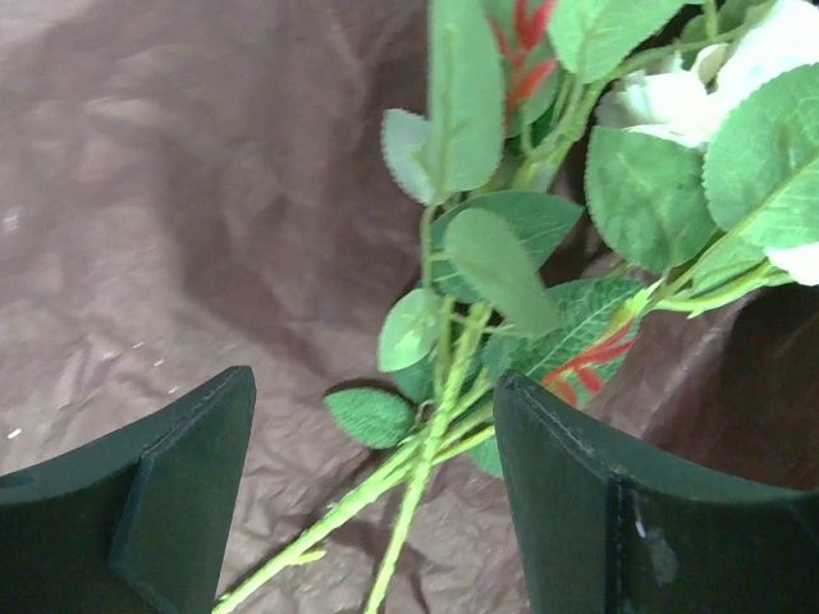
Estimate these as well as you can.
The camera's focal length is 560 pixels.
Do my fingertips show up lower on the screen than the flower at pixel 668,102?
Yep.
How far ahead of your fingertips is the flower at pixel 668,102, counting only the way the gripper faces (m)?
0.038
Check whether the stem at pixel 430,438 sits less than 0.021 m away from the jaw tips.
Nope.
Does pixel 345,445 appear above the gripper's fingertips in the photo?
Nope.
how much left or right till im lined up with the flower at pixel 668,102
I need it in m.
0.071 right
